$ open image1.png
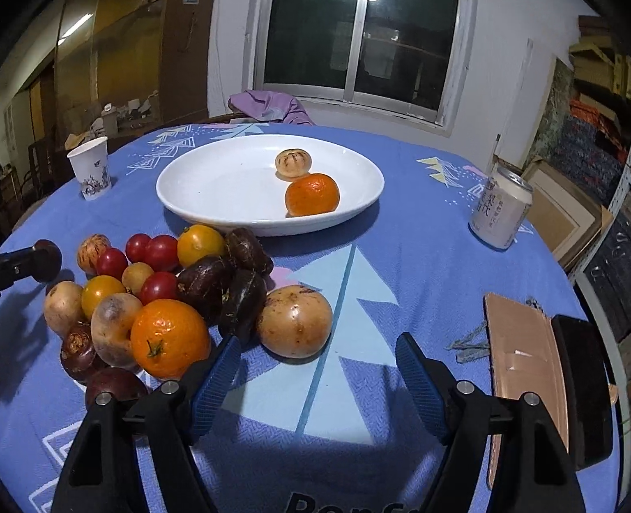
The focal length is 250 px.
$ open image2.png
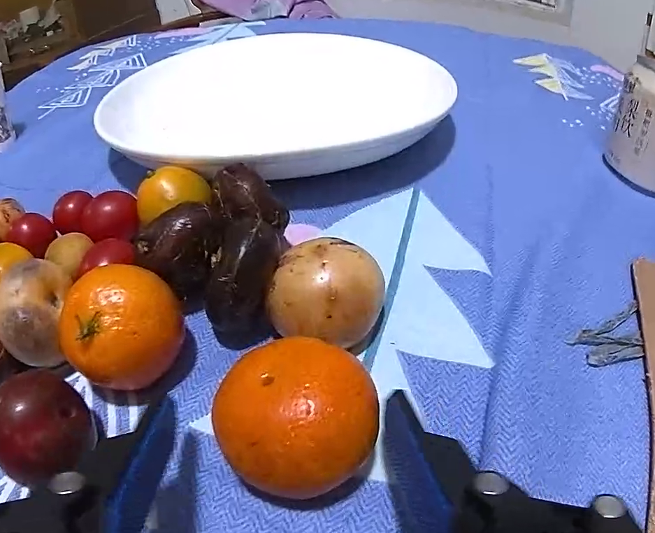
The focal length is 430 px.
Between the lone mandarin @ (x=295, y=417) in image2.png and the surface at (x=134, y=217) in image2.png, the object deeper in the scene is the surface at (x=134, y=217) in image2.png.
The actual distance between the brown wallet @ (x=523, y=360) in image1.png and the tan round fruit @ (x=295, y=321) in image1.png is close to 17.8 centimeters.
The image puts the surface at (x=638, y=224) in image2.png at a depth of 22.1 centimeters.
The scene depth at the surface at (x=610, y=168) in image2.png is 27.0 centimeters.
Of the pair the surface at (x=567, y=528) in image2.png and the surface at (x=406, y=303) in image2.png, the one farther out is the surface at (x=406, y=303) in image2.png.
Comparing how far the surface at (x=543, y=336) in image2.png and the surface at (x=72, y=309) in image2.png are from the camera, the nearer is the surface at (x=72, y=309) in image2.png.
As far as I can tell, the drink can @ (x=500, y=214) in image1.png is 22.8 centimeters from the camera.
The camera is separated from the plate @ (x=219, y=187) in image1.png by 27.6 centimeters.
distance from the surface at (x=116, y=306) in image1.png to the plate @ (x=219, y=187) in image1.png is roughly 20.2 centimeters
